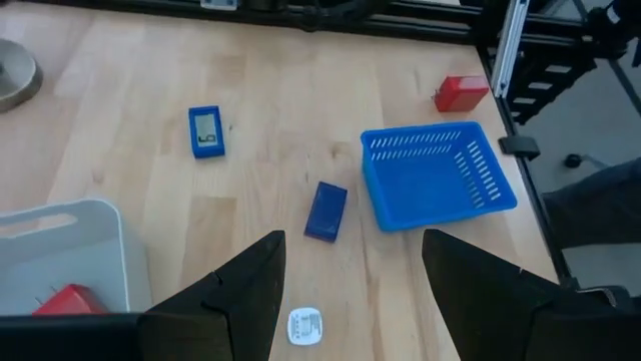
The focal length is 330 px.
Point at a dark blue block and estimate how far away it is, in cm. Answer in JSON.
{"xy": [326, 211], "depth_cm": 35.3}
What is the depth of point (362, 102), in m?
0.451
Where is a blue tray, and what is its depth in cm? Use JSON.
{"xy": [436, 178], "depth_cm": 40.9}
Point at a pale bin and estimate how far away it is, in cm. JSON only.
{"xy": [60, 251], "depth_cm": 30.2}
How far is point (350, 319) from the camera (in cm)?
32.5
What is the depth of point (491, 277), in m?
0.071
